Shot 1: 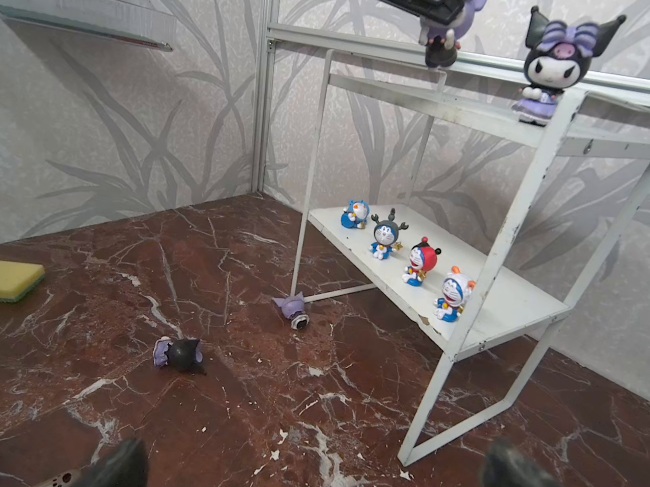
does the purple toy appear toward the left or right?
Right

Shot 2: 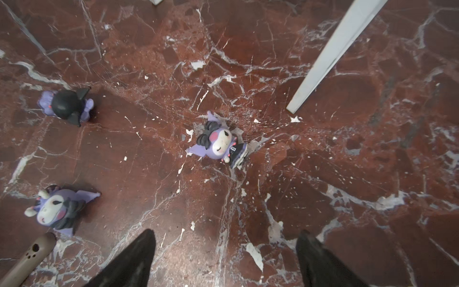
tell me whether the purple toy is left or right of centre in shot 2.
Left

